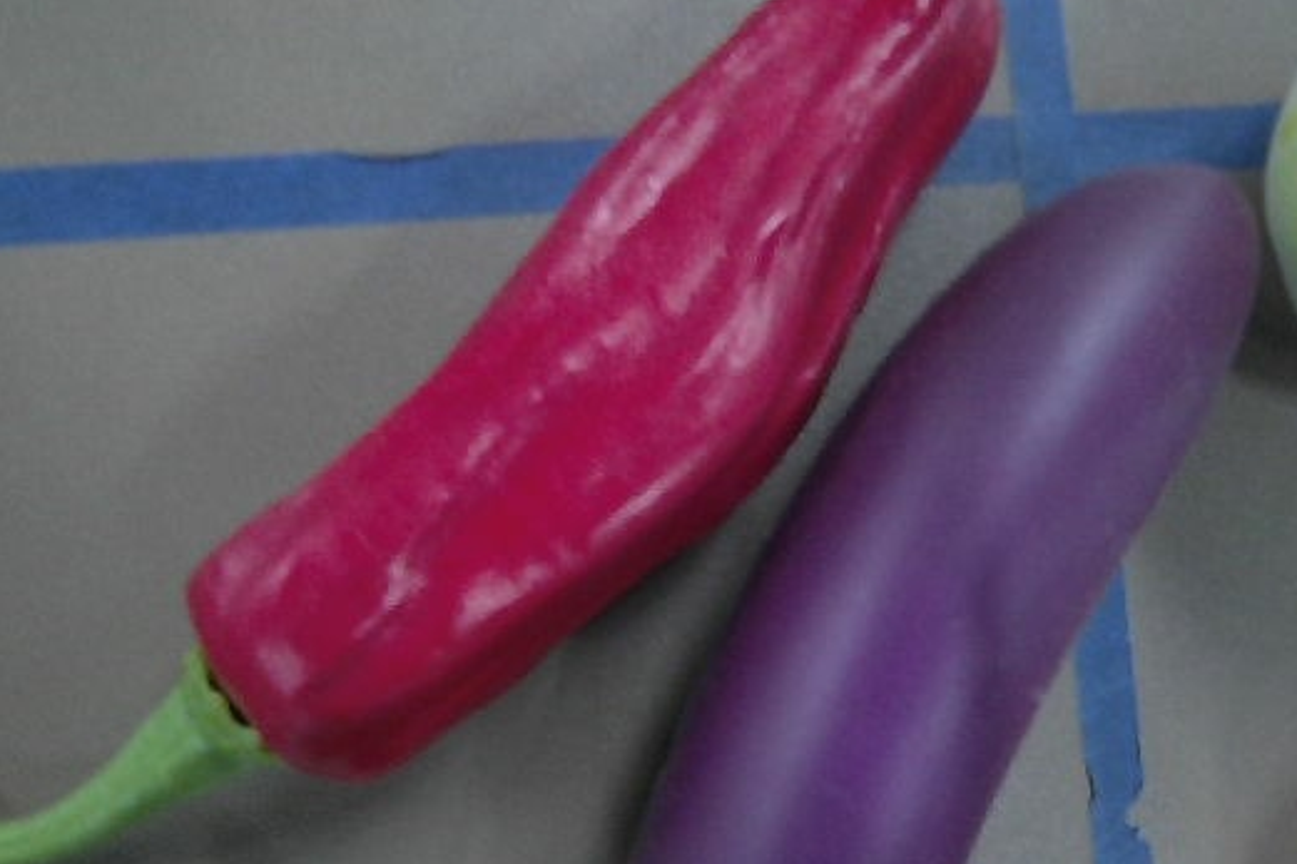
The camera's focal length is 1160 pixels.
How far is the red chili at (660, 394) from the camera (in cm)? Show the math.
Physical span ≈ 3.7 cm
Edges: (525, 260), (753, 486)
Span in the image = √((753 - 525)² + (486 - 260)²) = 321 px
Distance from the camera = focal length × physical span / span in the image = 1160 × 3.7 / 321 = 13.4 cm
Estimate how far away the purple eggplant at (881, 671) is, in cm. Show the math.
Physical span ≈ 3.9 cm
Edges: (741, 605), (1022, 739)
Span in the image = √((1022 - 741)² + (739 - 605)²) = 311 px
Distance from the camera = focal length × physical span / span in the image = 1160 × 3.9 / 311 = 14.5 cm
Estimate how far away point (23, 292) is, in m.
0.15
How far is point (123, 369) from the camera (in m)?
0.15
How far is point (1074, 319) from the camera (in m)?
0.14
